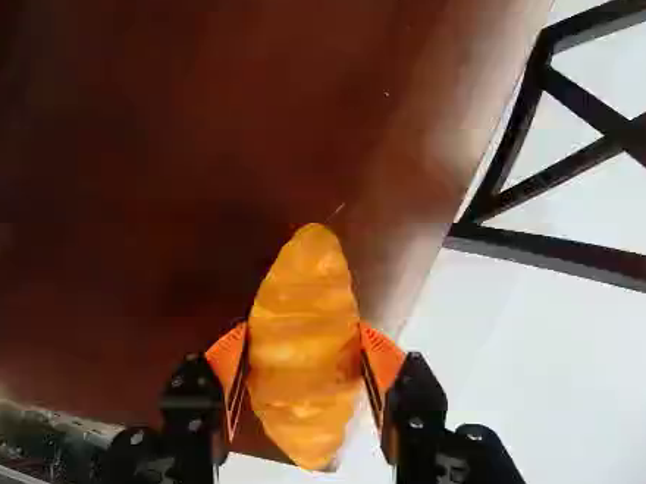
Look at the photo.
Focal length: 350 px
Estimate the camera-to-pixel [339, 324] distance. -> Pixel [339, 324] sits about 16.8 centimeters away.
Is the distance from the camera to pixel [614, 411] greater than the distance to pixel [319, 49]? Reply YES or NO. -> YES
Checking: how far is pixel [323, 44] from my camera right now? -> About 21.8 centimeters.
